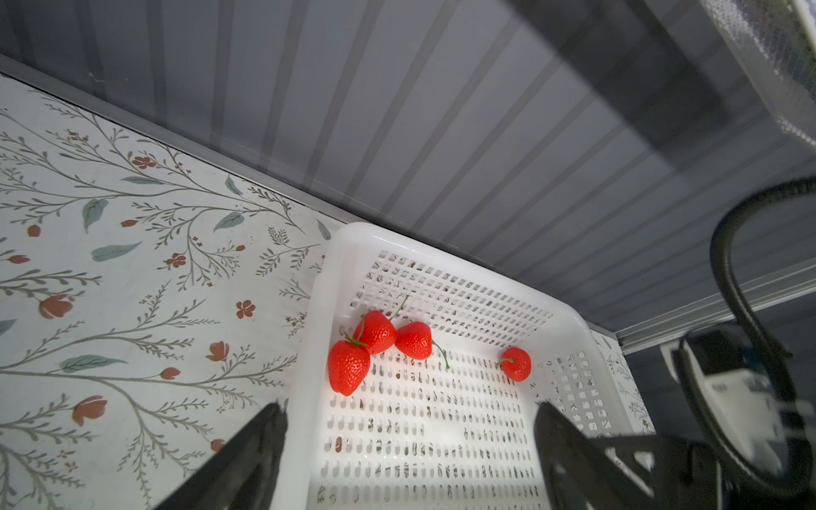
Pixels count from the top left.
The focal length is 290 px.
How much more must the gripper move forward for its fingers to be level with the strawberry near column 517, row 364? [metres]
0.214 metres

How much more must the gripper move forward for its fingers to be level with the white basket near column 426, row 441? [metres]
0.115 metres

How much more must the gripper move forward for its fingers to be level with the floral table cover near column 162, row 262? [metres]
0.156 metres

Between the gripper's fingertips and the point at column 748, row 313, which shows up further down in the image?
The gripper's fingertips

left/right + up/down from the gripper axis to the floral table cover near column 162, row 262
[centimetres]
Left: 21.2 centimetres, down: 3.0 centimetres

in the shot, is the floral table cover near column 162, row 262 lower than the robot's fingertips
No

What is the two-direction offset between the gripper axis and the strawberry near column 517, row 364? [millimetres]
Right: 145 millimetres, down: 203 millimetres

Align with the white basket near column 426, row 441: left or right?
Right

